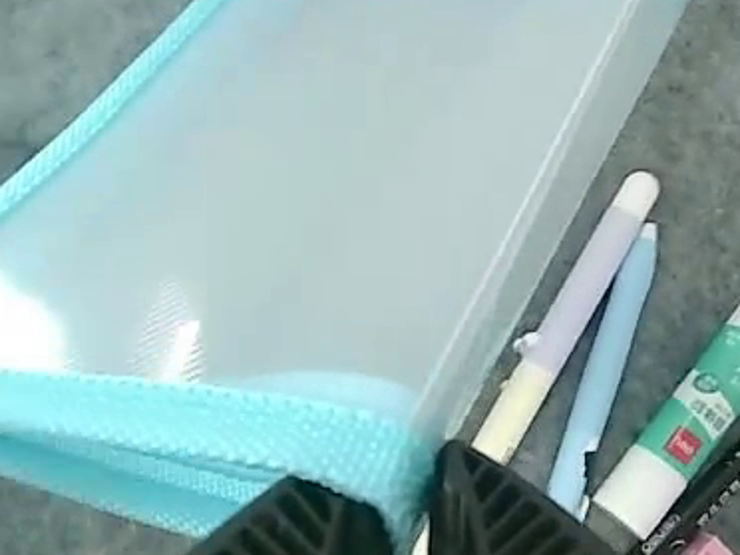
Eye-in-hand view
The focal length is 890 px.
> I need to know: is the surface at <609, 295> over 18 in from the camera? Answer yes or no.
no
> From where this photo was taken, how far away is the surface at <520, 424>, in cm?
25.8 cm
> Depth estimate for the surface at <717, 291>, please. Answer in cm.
27.3 cm
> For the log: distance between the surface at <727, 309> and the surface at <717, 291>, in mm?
6 mm
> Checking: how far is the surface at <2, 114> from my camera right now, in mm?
276 mm
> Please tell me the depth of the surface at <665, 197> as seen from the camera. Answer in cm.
27.8 cm
